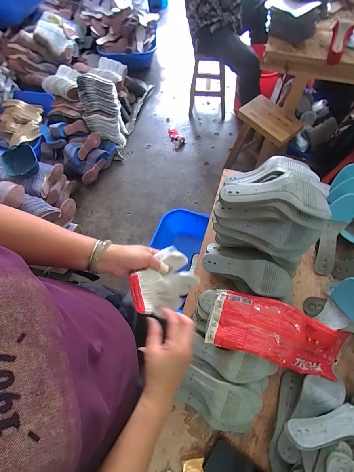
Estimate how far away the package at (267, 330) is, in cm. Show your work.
Edge pixels: (211, 311), (338, 354)
Real span ~ 32.2 cm
Apparent span = sqrt((338 - 211)**2 + (354 - 311)**2) = 134 px
Focal length ~ 230 px
Distance from the camera = focal length * real span / apparent span = 230 * 32.2 / 134 = 55.3 cm
